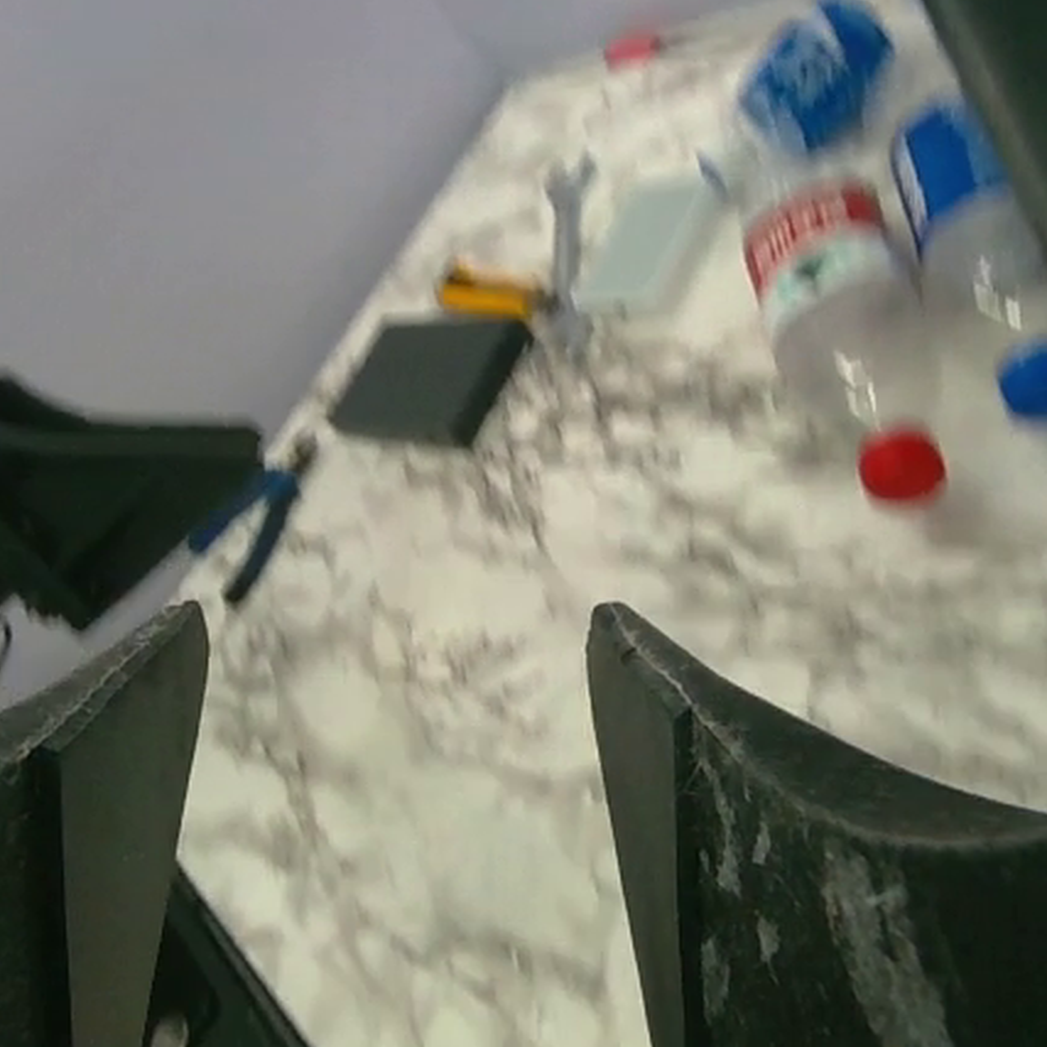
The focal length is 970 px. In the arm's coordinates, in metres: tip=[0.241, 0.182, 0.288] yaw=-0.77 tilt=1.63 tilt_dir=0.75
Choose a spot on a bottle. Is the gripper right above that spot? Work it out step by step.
Bottle: pixel (999, 307)
Going straight down, the gripper lands at: (979, 1030)
Error right in the picture ≈ 0.122 m
Error up in the picture ≈ 0.271 m
Picture right, in the arm's axes = (cos(yaw), sin(yaw)) = (cos(-0.77), sin(-0.77)) = (0.718, -0.696)
Picture up, in the arm's axes = (-sin(yaw), cos(yaw)) = (0.696, 0.718)
Move = error right · picture right + error up · picture up = 0.122 · (0.718, -0.696) + 0.271 · (0.696, 0.718) = (0.276, 0.110) m
Target = tip + move = (0.241, 0.182) + (0.276, 0.110) = (0.517, 0.292) m
Length of the move = √(0.276² + 0.110²) = 0.297 m
Lined up (within 0.02 m)? 0.297 ≥ 0.02, so no
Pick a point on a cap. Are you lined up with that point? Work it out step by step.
Cap: pixel (901, 459)
Going straight down, the gripper lands at: (979, 1030)
Error right in the picture ≈ 0.059 m, after correcting for the viewing angle (in raw pixels, the point is left of the landing spot)
Error up in the picture ≈ 0.187 m
Picture right, in the arm's axes = (cos(yaw), sin(yaw)) = (cos(-0.77), sin(-0.77)) = (0.718, -0.696)
Picture up, in the arm's axes = (-sin(yaw), cos(yaw)) = (0.696, 0.718)
Move = error right · picture right + error up · picture up = 0.059 · (0.718, -0.696) + 0.187 · (0.696, 0.718) = (0.173, 0.093) m
Target = tip + move = (0.241, 0.182) + (0.173, 0.093) = (0.414, 0.275) m
Length of the move = √(0.173² + 0.093²) = 0.196 m
Lined up (within 0.02 m)? 0.196 ≥ 0.02, so no
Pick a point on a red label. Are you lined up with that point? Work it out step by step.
Red label: pixel (825, 209)
Going straight down, the gripper lands at: (979, 1030)
Error right in the picture ≈ 0.080 m, after correcting for the viewing angle (in raw pixels, the point is left of the landing spot)
Error up in the picture ≈ 0.341 m
Picture right, in the arm's axes = (cos(yaw), sin(yaw)) = (cos(-0.77), sin(-0.77)) = (0.718, -0.696)
Picture up, in the arm's axes = (-sin(yaw), cos(yaw)) = (0.696, 0.718)
Move = error right · picture right + error up · picture up = 0.080 · (0.718, -0.696) + 0.341 · (0.696, 0.718) = (0.295, 0.189) m
Target = tip + move = (0.241, 0.182) + (0.295, 0.189) = (0.536, 0.371) m
Length of the move = √(0.295² + 0.189²) = 0.350 m
Lined up (within 0.02 m)? 0.350 ≥ 0.02, so no
